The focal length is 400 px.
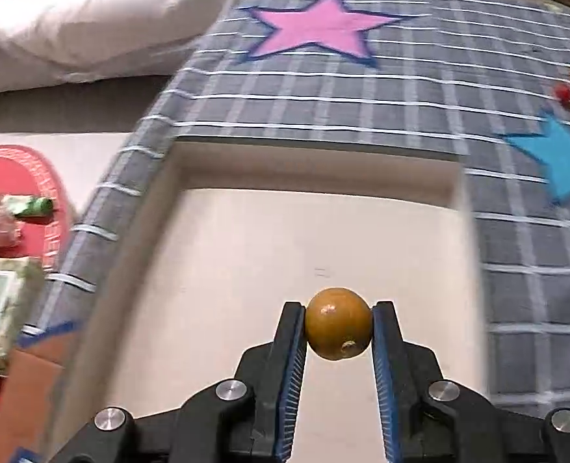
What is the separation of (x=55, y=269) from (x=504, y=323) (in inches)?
11.64

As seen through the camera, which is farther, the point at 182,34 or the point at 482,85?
the point at 182,34

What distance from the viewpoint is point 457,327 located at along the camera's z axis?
0.672 ft

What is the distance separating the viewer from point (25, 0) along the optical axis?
1123mm

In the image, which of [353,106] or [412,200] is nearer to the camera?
[412,200]

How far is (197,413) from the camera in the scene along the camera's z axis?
0.073 m

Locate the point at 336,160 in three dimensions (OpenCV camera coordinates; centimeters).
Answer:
(3.5, -4.8, 26.6)

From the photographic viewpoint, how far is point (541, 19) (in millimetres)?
443

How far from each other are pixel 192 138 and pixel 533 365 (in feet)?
0.876

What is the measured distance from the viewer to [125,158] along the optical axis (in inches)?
12.32

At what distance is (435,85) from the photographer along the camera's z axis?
0.347m

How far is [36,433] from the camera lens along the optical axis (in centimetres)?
18.6

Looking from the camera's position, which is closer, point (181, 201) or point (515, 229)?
point (515, 229)

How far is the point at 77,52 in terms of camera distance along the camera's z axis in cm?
109.2

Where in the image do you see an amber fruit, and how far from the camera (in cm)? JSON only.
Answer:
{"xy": [338, 325], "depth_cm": 10.9}

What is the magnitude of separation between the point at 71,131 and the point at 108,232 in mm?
1263

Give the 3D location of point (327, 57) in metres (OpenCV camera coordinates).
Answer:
(0.042, -0.183, 0.392)

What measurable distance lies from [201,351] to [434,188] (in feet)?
0.602

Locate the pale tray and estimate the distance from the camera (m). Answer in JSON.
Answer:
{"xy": [314, 172], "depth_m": 0.274}
